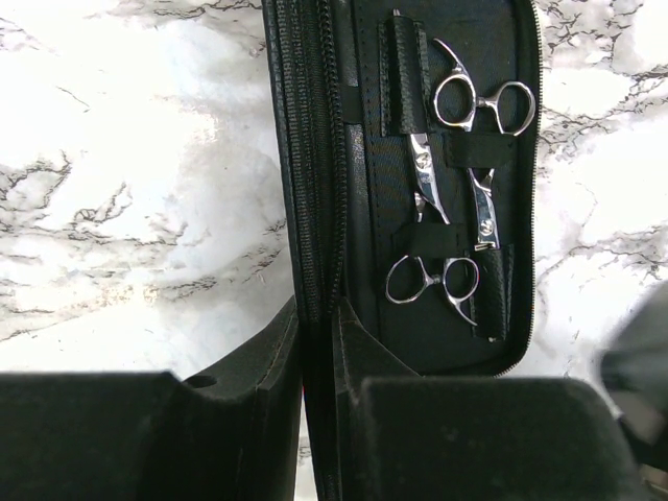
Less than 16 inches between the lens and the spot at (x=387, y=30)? Yes
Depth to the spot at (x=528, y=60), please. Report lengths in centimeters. About 21.8 centimeters
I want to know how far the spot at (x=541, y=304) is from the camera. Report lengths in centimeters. About 25.8 centimeters
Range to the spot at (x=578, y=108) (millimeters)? About 236 millimeters
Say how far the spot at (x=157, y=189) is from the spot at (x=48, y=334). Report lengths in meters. About 0.087 meters
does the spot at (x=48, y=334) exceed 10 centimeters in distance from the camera Yes
